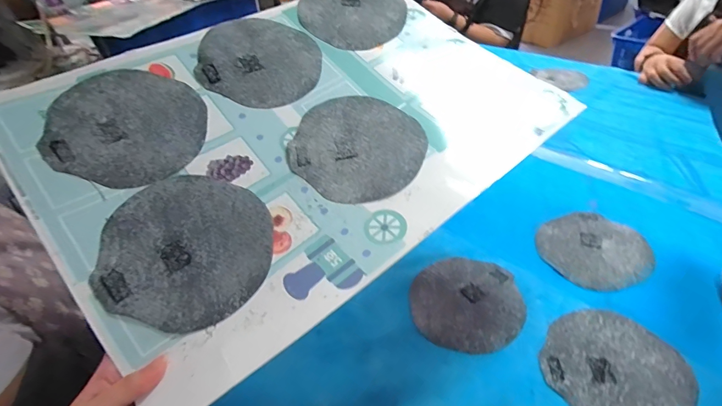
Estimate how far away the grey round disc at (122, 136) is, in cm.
41.4
